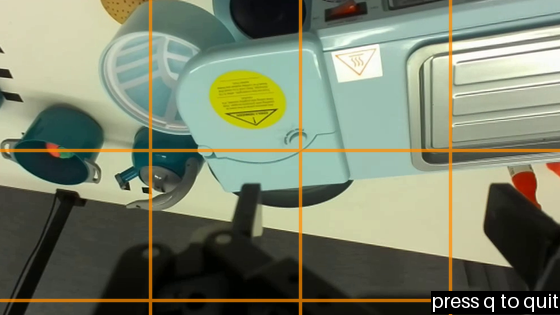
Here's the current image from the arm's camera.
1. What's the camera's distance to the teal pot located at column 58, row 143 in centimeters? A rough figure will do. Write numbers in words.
sixty-three centimetres
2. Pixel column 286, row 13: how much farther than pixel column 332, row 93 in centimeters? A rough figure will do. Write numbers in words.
thirteen centimetres
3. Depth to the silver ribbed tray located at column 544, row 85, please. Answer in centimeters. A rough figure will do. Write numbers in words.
thirty-one centimetres
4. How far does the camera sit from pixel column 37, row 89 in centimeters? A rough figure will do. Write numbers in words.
sixty-six centimetres
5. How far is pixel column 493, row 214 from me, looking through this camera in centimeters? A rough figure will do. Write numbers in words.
fifteen centimetres
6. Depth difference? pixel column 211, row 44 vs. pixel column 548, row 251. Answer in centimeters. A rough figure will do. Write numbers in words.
twenty-two centimetres
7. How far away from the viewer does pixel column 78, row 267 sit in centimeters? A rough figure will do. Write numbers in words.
one hundred thirty-six centimetres
